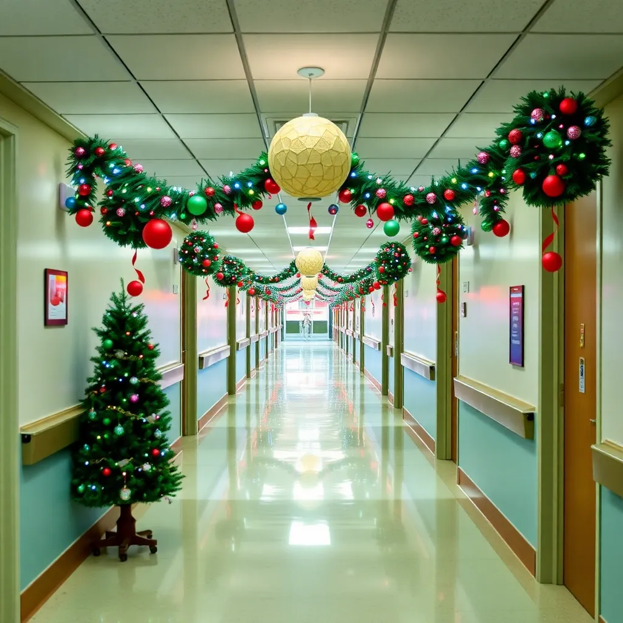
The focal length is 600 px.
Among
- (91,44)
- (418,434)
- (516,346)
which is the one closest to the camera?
(91,44)

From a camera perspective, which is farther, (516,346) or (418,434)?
(418,434)

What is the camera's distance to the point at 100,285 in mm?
4727

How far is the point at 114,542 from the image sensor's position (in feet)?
13.9

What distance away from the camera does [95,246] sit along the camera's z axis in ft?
15.0

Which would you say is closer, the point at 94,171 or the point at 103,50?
the point at 103,50

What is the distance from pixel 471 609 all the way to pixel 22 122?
3.78 meters

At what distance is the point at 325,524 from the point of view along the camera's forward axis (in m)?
4.81

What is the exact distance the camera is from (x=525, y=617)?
332 cm

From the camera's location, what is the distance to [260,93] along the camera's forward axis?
131 inches

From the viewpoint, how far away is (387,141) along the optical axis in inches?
169

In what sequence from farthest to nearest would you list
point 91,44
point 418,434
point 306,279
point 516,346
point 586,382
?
point 306,279, point 418,434, point 516,346, point 586,382, point 91,44

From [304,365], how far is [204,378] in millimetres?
11459

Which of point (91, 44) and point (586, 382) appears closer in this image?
point (91, 44)

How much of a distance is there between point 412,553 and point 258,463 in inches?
116

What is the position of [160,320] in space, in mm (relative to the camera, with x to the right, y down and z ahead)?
(-1756, 110, 6953)

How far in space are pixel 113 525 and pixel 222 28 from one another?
3.94 m

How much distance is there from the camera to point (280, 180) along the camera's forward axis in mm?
2686

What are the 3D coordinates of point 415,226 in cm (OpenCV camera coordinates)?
(100, -82, 575)

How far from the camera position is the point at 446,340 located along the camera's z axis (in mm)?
7266

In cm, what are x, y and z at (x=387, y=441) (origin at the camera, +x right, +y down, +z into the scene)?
(103, 177, 817)

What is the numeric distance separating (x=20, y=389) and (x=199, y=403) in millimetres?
5806

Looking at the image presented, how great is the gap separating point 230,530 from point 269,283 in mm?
9654
